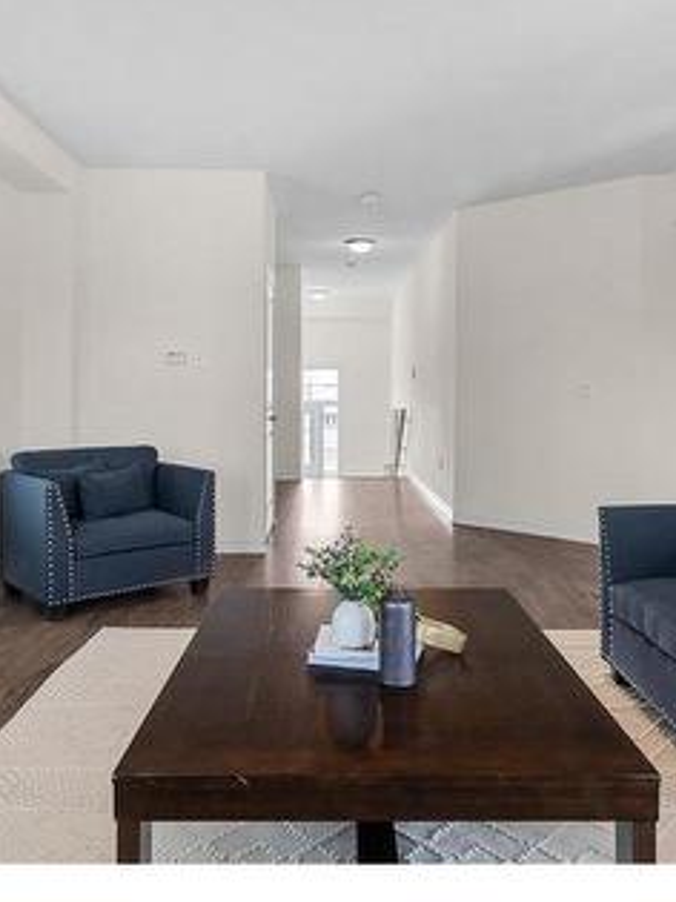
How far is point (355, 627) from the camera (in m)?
2.240
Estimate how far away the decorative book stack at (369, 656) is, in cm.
216.2
